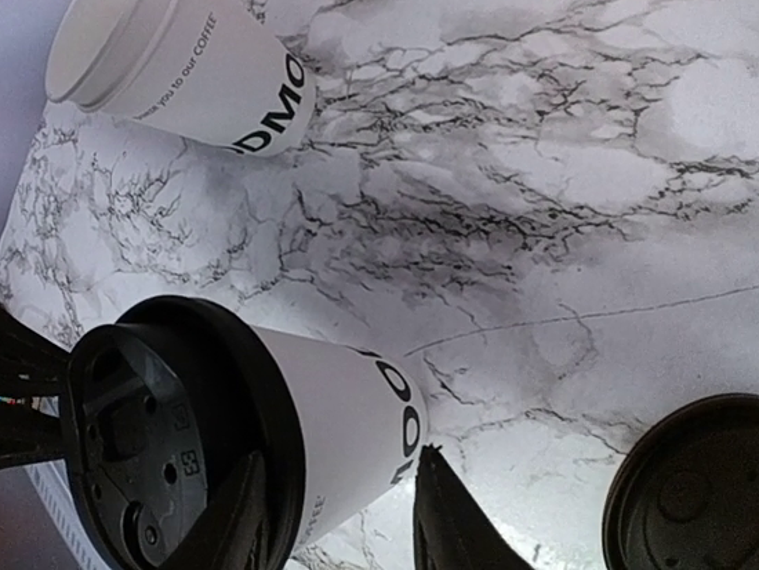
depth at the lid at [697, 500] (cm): 10.6
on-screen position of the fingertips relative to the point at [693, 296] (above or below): below
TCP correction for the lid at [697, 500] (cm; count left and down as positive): (-11.6, 3.6)
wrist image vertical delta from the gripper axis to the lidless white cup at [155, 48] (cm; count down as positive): -7.9
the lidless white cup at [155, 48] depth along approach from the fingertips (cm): 12.0
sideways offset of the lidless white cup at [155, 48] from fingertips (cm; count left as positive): 7.0
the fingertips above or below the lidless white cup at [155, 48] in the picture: below
